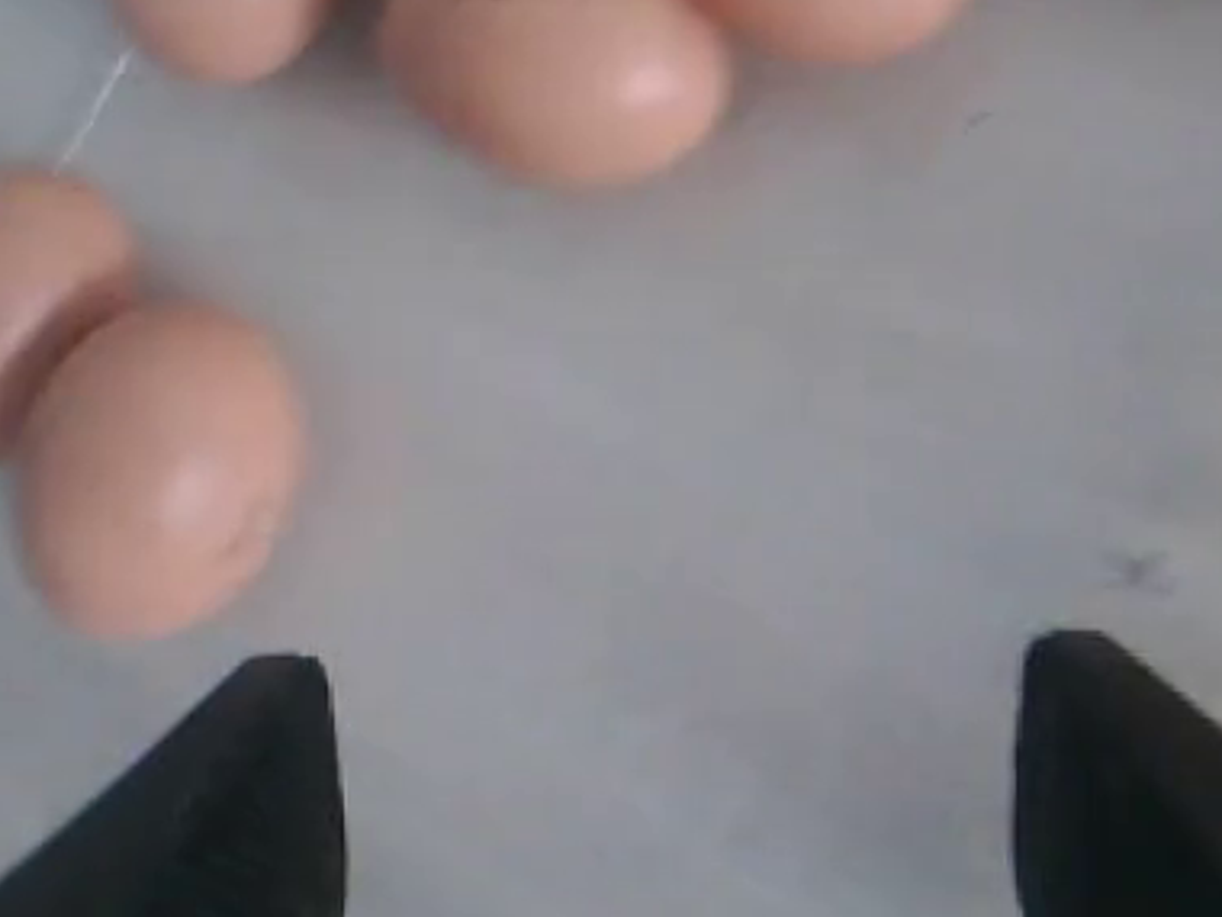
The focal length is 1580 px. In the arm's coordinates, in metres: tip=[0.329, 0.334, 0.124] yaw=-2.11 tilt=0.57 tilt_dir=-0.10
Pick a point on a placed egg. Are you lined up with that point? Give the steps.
Placed egg: pixel (535, 37)
Spot straight below the gripper: (874, 663)
Error right in the picture ≈ -0.048 m
Error up in the picture ≈ 0.095 m
Picture right, in the arm's axes = (cos(yaw), sin(yaw)) = (cos(-2.11), sin(-2.11)) = (-0.513, -0.858)
Picture up, in the arm's axes = (-sin(yaw), cos(yaw)) = (0.858, -0.513)
Move = error right · picture right + error up · picture up = -0.048 · (-0.513, -0.858) + 0.095 · (0.858, -0.513) = (0.106, -0.008) m
Goal = tip + move = (0.329, 0.334) + (0.106, -0.008) = (0.435, 0.326) m
Distance to move = √(0.106² + (-0.008)²) = 0.106 m
Lined up (within 0.02 m)? 0.106 ≥ 0.02, so no
